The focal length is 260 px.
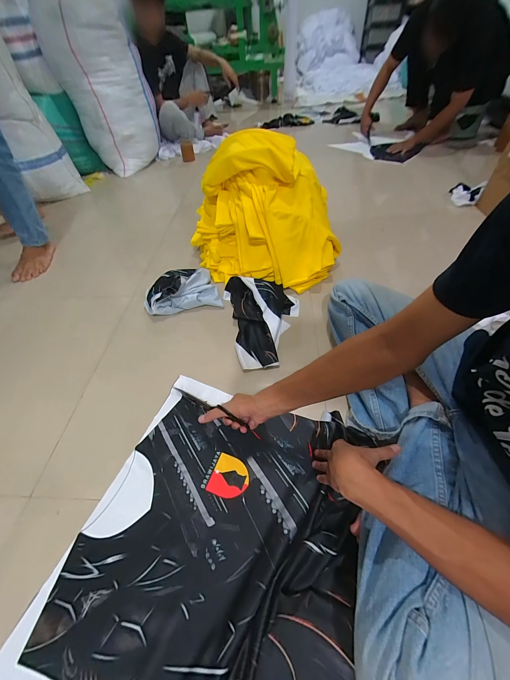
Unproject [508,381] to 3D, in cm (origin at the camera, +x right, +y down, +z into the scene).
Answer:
(31.0, 5.0, 32.2)

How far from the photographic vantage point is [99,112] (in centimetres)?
160.5

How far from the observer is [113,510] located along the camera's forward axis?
0.500 meters

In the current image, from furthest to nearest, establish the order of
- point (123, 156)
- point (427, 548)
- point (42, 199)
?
point (123, 156) > point (42, 199) > point (427, 548)

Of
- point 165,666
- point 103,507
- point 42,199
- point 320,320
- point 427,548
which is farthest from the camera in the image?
point 42,199

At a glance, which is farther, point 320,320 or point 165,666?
point 320,320

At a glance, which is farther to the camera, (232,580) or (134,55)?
(134,55)

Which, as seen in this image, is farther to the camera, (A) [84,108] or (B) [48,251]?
(A) [84,108]

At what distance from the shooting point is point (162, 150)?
1865 mm

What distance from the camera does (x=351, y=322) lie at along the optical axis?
0.635 meters

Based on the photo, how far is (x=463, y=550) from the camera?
28.9cm

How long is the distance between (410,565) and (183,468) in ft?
1.308

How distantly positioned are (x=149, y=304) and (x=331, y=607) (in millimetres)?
801

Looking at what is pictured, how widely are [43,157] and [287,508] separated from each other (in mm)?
2039

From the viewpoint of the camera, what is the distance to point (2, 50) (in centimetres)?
126.5

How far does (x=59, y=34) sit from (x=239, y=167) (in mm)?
1638

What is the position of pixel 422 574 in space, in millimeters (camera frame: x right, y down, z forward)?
(199, 280, 313)

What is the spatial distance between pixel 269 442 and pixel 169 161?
218.0 cm

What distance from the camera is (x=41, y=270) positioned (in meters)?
1.045

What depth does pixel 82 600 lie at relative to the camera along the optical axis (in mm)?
418

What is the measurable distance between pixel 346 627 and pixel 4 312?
1368mm

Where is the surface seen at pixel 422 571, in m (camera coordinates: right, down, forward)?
(0.201, 0.277, 0.315)

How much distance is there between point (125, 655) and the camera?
37.7 cm
